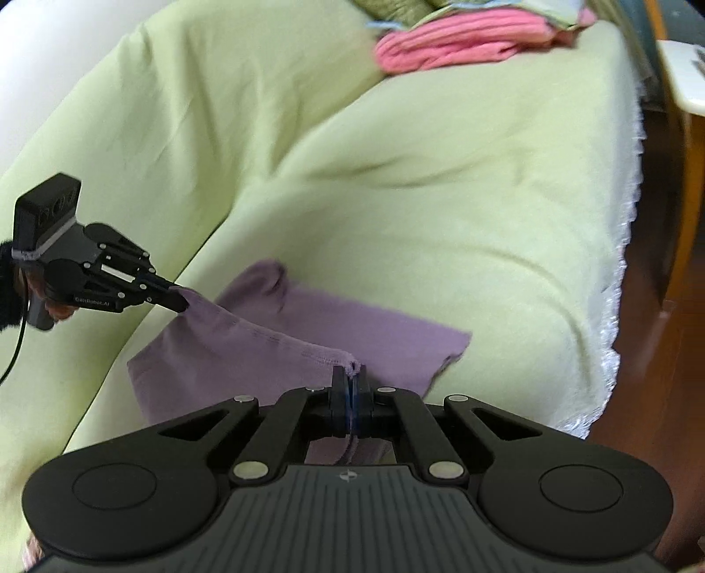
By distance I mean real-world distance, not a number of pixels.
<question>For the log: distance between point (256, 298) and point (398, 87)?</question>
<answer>Estimated: 0.541 meters.</answer>
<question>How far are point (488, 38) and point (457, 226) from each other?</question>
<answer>The distance is about 0.451 meters.</answer>
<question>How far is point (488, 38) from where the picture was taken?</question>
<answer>The depth is 0.407 meters.</answer>
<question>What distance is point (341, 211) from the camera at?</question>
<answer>Close to 0.388 meters.</answer>
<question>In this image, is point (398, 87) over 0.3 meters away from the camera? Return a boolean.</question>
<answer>True</answer>
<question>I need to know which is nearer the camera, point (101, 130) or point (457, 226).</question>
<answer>Point (457, 226) is in front.</answer>
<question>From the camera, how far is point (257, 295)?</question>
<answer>I'd estimate 0.328 meters.</answer>
